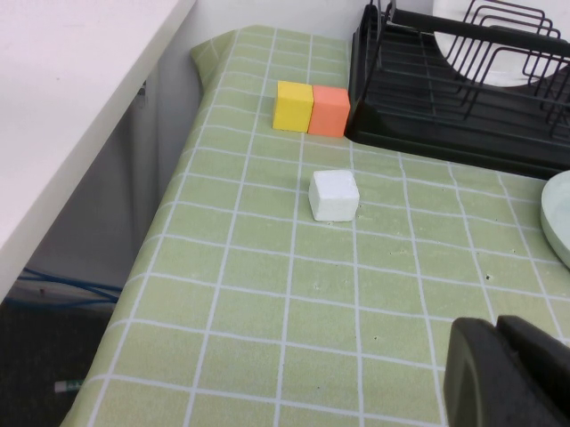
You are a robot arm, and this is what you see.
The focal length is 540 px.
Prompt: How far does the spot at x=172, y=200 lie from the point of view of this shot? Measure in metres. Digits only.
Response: 0.446

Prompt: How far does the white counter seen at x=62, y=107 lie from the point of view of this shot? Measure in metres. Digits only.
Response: 0.466

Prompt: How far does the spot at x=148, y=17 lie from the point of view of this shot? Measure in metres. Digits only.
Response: 0.635

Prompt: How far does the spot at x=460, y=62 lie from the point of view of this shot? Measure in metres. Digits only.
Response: 0.594

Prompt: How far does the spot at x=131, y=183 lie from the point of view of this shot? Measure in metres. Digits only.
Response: 0.949

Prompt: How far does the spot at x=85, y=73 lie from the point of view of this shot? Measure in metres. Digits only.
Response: 0.515

